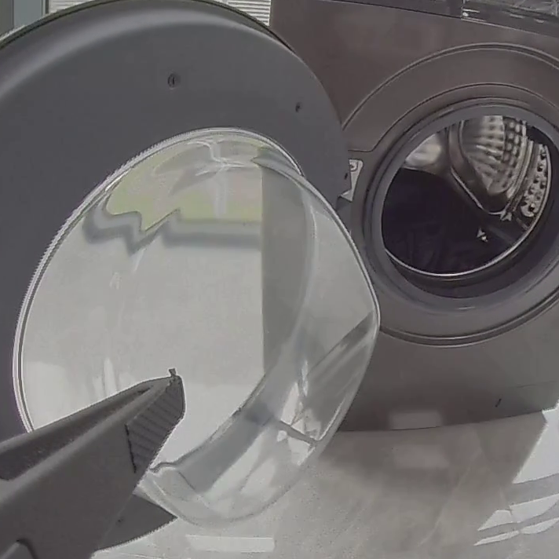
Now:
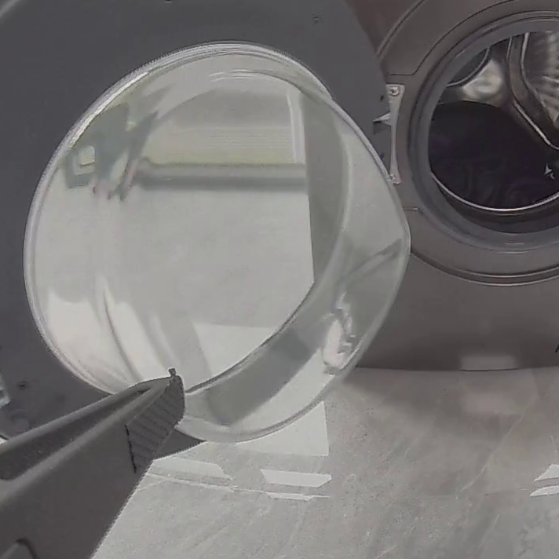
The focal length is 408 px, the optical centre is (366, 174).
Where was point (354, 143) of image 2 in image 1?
[326, 224]
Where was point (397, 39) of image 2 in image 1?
[359, 118]
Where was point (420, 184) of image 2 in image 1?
[372, 254]
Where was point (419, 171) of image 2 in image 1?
[372, 242]
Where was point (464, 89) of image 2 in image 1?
[406, 159]
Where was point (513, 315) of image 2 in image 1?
[456, 374]
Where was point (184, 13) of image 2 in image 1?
[187, 99]
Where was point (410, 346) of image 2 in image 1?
[356, 408]
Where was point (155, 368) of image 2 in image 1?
hidden
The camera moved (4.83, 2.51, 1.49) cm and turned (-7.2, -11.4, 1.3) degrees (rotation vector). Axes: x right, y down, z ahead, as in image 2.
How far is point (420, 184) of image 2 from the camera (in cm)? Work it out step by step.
Match in image 1: (372, 254)
Lens distortion: small
Corrected for the turn = (372, 254) rotated by (7.2, 11.4, -1.3) degrees = (455, 202)
Parallax in x = 455 - 420 = 35 px
Pixels from centre = 455 - 366 = 89 px
Depth = (focal length * move right - pixels from centre * move ahead) / parallax = (408 * 4.83 - 89 * 1.49) / 35 = (1970.64 - 132.61) / 35 = 1838.03 / 35 = 52.5 cm
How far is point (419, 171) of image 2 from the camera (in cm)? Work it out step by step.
Match in image 1: (372, 242)
Lens distortion: small
Corrected for the turn = (372, 242) rotated by (7.2, 11.4, -1.3) degrees = (455, 190)
Parallax in x = 455 - 419 = 36 px
Pixels from centre = 455 - 366 = 89 px
Depth = (focal length * move right - pixels from centre * move ahead) / parallax = (408 * 4.83 - 89 * 1.49) / 36 = (1970.64 - 132.61) / 36 = 1838.03 / 36 = 51.1 cm
